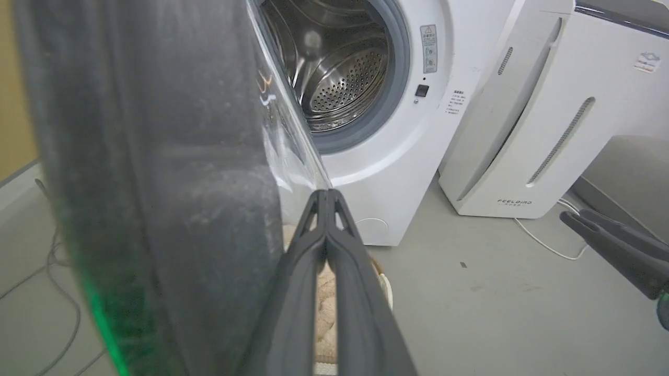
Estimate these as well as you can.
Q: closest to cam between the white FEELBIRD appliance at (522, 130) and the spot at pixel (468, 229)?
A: The white FEELBIRD appliance at (522, 130)
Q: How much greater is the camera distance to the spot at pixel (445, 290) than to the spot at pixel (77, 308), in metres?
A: 0.181 m
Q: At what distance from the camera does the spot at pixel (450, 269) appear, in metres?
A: 0.770 m
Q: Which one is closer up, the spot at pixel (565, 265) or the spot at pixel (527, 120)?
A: The spot at pixel (527, 120)
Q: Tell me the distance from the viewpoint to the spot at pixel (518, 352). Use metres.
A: 0.591 m
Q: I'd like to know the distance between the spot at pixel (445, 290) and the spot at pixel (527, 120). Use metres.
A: 0.533 m
